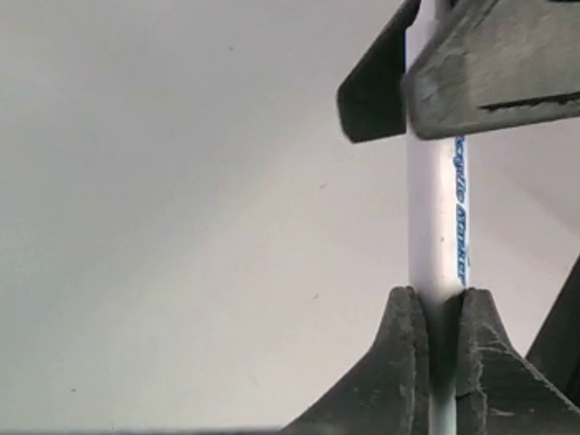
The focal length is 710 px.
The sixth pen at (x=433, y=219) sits 13.6 cm from the camera.
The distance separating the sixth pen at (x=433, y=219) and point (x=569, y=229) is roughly 30.7 cm.
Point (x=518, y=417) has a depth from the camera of 7.7 cm.
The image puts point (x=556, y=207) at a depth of 41.4 cm.
